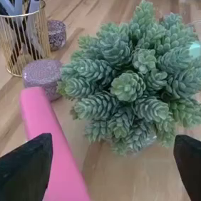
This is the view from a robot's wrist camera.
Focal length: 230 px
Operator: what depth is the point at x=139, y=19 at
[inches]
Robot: 8
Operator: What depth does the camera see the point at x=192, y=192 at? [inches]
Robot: 4
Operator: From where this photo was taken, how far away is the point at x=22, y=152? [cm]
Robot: 8
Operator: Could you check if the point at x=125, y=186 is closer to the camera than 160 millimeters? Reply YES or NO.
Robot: NO
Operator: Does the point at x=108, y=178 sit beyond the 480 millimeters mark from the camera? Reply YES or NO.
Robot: NO
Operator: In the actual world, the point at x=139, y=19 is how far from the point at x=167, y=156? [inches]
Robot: 6
